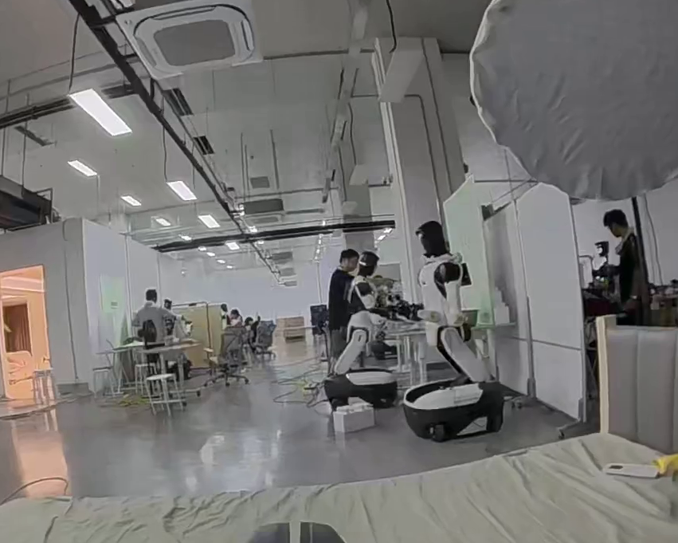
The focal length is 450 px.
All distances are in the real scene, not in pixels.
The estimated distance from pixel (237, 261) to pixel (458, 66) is 495 centimeters.
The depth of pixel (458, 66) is 695 centimeters.
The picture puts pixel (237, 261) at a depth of 761 centimeters.
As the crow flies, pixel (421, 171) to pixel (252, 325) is 353 centimeters.
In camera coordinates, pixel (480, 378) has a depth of 320 centimeters.
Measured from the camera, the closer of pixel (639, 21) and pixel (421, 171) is pixel (639, 21).
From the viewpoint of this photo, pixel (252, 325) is 713 centimeters away.
